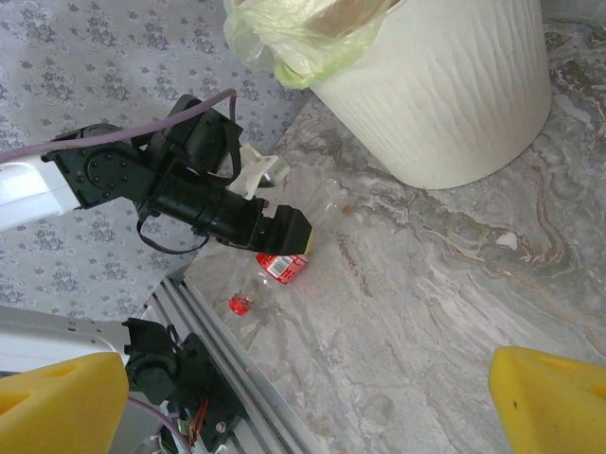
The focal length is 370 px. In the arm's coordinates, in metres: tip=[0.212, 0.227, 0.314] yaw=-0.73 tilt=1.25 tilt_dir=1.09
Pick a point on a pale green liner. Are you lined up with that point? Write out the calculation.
Pale green liner: at (294, 47)
Where the gripper would land if lowered straight down: below the picture
Error right in the picture: about -0.031 m
Error up in the picture: about 0.291 m
Picture right, in the arm's axes = (cos(yaw), sin(yaw)) = (cos(-0.73), sin(-0.73)) = (0.745, -0.667)
Picture up, in the arm's axes = (-sin(yaw), cos(yaw)) = (0.667, 0.745)
Move = error right * picture right + error up * picture up = -0.031 * (0.745, -0.667) + 0.291 * (0.667, 0.745) = (0.171, 0.237) m
Target = tip + move = (0.212, 0.227) + (0.171, 0.237) = (0.383, 0.464) m
Distance to move = sqrt(0.171^2 + 0.237^2) = 0.292 m
Lined up (within 0.02 m)? 0.292 >= 0.02, so no
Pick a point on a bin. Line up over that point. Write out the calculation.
Bin: at (446, 86)
Where the gripper would land if lowered straight down: below the picture
Error right in the picture: about 0.061 m
Error up in the picture: about 0.276 m
Picture right, in the arm's axes = (cos(yaw), sin(yaw)) = (cos(-0.73), sin(-0.73)) = (0.745, -0.667)
Picture up, in the arm's axes = (-sin(yaw), cos(yaw)) = (0.667, 0.745)
Move = error right * picture right + error up * picture up = 0.061 * (0.745, -0.667) + 0.276 * (0.667, 0.745) = (0.230, 0.165) m
Target = tip + move = (0.212, 0.227) + (0.230, 0.165) = (0.442, 0.392) m
Distance to move = sqrt(0.230^2 + 0.165^2) = 0.283 m
Lined up before moving (within 0.02 m)? 0.283 >= 0.02, so no
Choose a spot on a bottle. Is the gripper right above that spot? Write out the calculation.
Bottle: at (281, 267)
Where the gripper would land if lowered straight down: below the picture
Error right in the picture: about -0.225 m
Error up in the picture: about 0.266 m
Picture right, in the arm's axes = (cos(yaw), sin(yaw)) = (cos(-0.73), sin(-0.73)) = (0.745, -0.667)
Picture up, in the arm's axes = (-sin(yaw), cos(yaw)) = (0.667, 0.745)
Move = error right * picture right + error up * picture up = -0.225 * (0.745, -0.667) + 0.266 * (0.667, 0.745) = (0.010, 0.348) m
Target = tip + move = (0.212, 0.227) + (0.010, 0.348) = (0.222, 0.575) m
Distance to move = sqrt(0.010^2 + 0.348^2) = 0.348 m
Lined up (within 0.02 m)? 0.348 >= 0.02, so no
